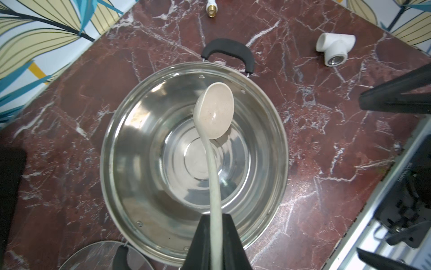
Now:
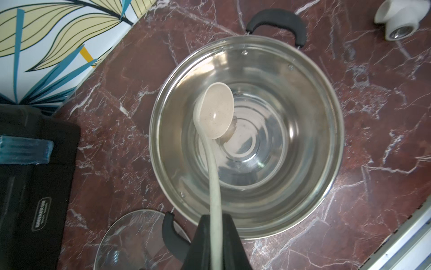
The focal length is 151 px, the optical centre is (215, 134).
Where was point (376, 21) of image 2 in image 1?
[317, 49]
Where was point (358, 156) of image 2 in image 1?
[310, 168]
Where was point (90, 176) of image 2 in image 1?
[37, 209]
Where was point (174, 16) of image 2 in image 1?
[138, 36]
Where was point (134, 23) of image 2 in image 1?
[95, 39]
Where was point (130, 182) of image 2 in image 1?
[86, 211]
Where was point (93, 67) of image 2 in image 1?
[46, 84]
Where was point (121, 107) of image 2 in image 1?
[78, 128]
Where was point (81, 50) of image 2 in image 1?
[30, 65]
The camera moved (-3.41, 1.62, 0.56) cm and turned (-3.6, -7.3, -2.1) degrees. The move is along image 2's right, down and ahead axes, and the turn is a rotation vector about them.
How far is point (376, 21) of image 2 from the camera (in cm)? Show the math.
Match in image 1: (317, 49)
Lens distortion: small, but non-square pixels can throw off triangulation
Depth by eye ≈ 30.0 cm
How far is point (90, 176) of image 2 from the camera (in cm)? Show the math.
Match in image 1: (37, 209)
Lens distortion: small, but non-square pixels can throw off triangulation
Depth by eye ≈ 37.5 cm
